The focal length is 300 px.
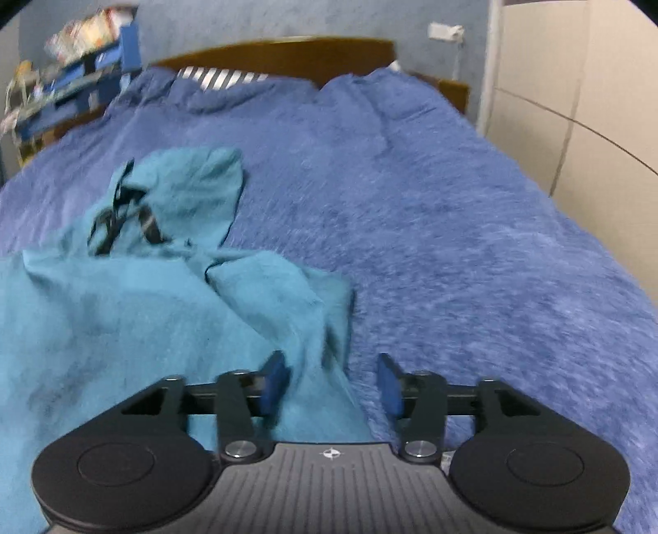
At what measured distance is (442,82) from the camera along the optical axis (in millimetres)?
827

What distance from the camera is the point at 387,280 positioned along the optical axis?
28.3cm

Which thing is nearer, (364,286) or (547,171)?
(364,286)

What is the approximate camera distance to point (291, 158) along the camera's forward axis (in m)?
0.558

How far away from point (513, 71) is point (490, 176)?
145.4 centimetres

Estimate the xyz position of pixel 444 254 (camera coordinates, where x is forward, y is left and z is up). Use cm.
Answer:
(29.2, -11.4, 3.3)

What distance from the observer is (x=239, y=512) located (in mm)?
42

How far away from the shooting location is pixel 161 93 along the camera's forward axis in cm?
116.7

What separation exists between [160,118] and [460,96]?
3.934ft

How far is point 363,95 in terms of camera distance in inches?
40.01

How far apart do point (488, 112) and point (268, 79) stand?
1331 mm

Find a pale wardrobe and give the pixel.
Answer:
(596, 123)

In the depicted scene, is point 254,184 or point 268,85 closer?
point 254,184

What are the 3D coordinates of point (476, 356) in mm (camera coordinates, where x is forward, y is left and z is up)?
(204, -106, -50)

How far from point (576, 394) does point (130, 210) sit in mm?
541

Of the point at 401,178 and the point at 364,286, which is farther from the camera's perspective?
the point at 401,178

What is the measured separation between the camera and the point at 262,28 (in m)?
1.306

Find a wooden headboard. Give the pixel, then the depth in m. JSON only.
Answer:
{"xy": [288, 57], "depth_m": 1.366}

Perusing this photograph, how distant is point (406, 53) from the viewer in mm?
1412
